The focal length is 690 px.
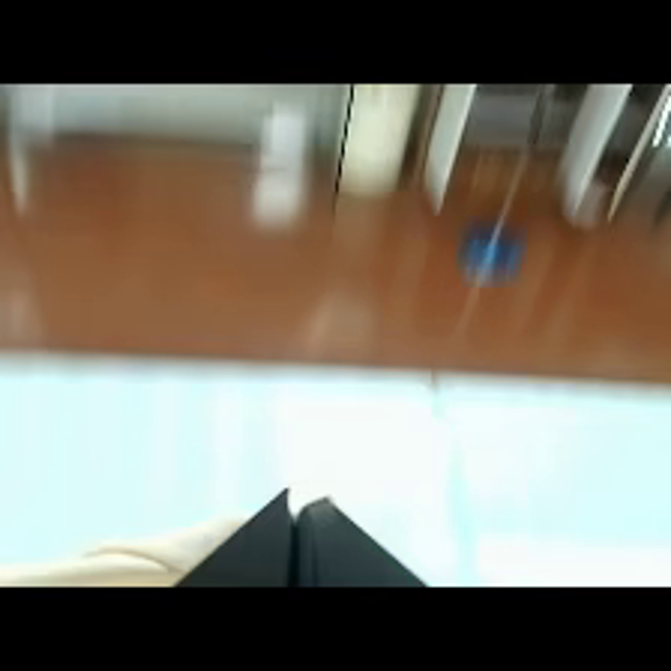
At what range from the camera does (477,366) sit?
2.937ft

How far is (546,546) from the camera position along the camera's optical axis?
2.344 feet

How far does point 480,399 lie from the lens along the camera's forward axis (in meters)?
0.854

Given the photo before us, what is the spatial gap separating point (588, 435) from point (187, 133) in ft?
2.804

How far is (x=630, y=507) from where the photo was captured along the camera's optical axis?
75.5 centimetres

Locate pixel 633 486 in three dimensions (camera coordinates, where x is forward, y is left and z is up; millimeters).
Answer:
(777, -386, -129)

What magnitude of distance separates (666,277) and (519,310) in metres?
0.277

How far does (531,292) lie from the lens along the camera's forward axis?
101.3cm

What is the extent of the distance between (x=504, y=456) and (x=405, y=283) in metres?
0.317

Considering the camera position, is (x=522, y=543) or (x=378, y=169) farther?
(x=378, y=169)

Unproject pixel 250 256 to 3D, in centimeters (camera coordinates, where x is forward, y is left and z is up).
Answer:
(101.4, 6.1, 17.3)

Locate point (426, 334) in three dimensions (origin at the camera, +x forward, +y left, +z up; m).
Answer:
(0.930, -0.184, 0.053)

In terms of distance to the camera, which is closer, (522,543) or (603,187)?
(522,543)

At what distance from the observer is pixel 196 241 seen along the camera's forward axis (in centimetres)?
102.9

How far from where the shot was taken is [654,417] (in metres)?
0.856

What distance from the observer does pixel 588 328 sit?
96.8 cm

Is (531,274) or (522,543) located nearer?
(522,543)

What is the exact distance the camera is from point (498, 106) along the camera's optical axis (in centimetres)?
119.0

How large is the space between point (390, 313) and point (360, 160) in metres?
0.321

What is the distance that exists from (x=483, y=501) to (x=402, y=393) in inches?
6.64

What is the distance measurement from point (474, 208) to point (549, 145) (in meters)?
0.243
